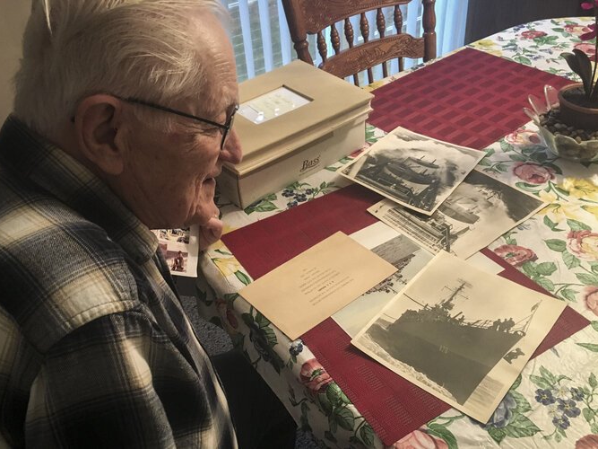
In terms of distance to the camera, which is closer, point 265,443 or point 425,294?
point 425,294

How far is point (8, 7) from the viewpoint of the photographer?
1.20 metres

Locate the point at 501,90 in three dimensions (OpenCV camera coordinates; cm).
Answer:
(51, -34, 131)

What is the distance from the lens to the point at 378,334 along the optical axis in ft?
2.45

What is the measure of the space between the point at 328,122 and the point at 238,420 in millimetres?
610

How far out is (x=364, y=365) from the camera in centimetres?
71

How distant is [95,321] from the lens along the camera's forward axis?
20.7 inches

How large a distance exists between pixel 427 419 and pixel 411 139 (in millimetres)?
672

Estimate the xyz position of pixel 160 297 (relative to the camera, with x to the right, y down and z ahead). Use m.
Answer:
(-0.18, 0.09, 0.67)

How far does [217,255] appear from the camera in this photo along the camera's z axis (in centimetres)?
91

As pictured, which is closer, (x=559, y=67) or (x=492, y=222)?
(x=492, y=222)

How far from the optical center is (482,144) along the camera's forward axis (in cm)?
113

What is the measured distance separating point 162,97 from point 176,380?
0.33 m

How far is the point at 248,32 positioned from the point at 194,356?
5.43ft

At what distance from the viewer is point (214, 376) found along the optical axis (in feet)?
2.60

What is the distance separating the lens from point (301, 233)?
949 mm

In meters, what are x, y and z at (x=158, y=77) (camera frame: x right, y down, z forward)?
(-0.16, -0.16, 0.58)

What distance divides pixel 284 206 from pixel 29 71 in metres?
0.52

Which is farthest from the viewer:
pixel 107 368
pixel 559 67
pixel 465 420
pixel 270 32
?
pixel 270 32

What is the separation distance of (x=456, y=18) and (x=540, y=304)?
2335 millimetres

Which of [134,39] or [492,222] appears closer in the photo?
[134,39]

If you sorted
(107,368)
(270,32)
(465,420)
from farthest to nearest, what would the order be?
(270,32), (465,420), (107,368)

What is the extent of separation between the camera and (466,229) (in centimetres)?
92
